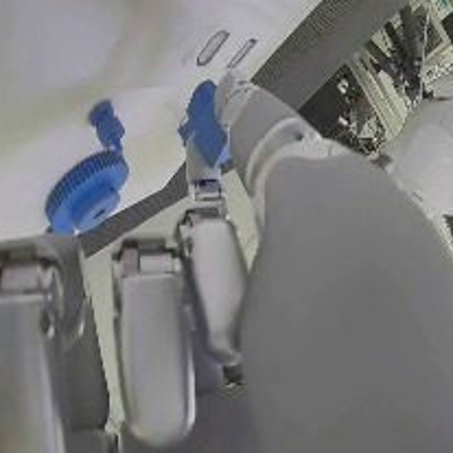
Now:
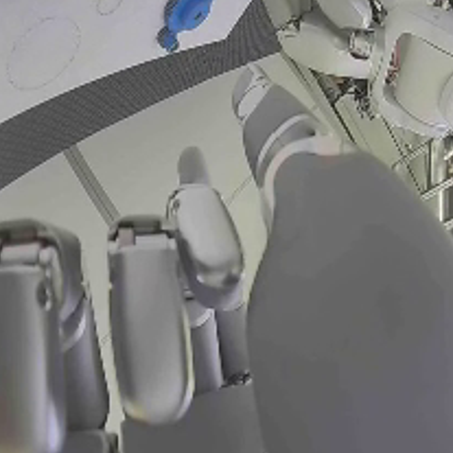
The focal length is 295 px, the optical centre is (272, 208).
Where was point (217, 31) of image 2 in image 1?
[149, 188]
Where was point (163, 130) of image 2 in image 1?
hidden
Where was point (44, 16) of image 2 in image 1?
out of view
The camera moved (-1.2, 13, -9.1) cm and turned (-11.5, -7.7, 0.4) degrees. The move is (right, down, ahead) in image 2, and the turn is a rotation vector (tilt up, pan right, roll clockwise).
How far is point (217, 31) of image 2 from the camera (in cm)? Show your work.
In image 1: (149, 188)
Lens distortion: too large to triangulate
Depth by eye ≈ 40.3 cm
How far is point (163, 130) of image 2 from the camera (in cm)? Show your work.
In image 1: hidden, so can't triangulate
Depth by eye ≈ 122.0 cm
